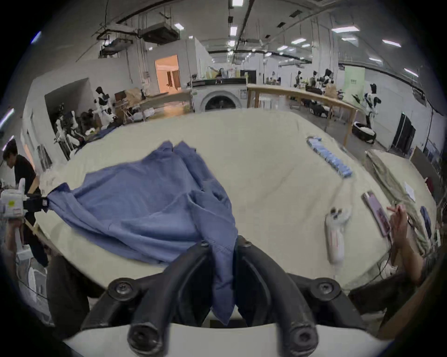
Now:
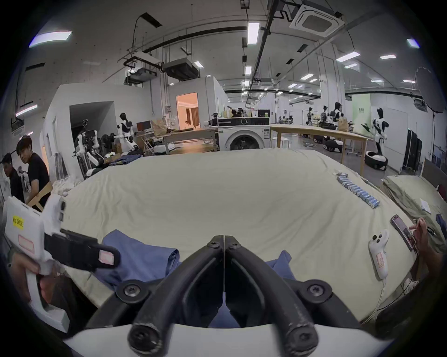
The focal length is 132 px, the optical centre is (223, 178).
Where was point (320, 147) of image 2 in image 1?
[306, 111]
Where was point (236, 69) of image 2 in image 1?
[221, 30]
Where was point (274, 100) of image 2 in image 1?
[262, 61]
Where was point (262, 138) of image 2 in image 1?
[238, 98]
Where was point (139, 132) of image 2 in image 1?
[118, 102]
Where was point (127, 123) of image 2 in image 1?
[104, 96]
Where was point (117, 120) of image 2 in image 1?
[93, 95]
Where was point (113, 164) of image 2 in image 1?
[90, 141]
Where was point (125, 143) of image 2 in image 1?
[104, 116]
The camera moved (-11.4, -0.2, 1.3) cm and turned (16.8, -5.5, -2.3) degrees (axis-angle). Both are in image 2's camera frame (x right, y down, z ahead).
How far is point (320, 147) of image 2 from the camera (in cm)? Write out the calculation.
In image 1: (306, 111)
Lens distortion: too large to triangulate
Depth by eye ≈ 353.6 cm
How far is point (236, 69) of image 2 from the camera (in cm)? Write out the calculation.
In image 1: (221, 30)
Lens distortion: too large to triangulate
Depth by eye ≈ 608.8 cm
